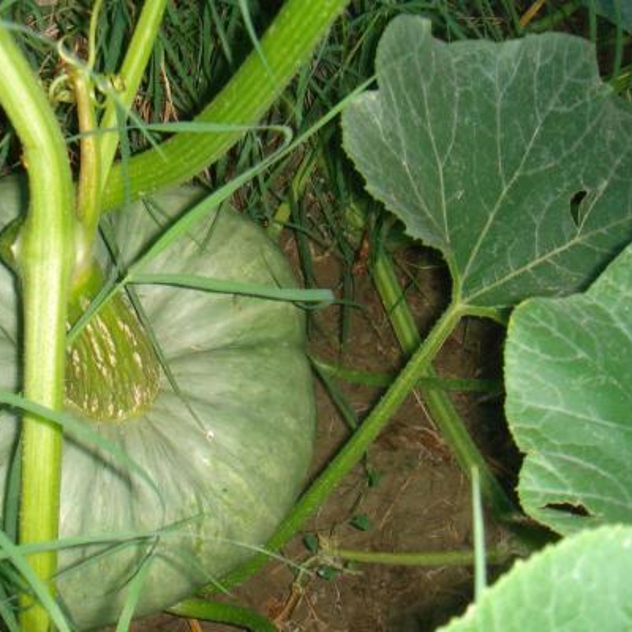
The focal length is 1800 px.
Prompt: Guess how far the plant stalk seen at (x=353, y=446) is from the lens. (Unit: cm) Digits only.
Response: 105.4

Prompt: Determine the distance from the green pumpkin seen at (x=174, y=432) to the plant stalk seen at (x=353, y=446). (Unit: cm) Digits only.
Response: 10.8

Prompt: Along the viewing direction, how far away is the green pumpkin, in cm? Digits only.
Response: 102.6

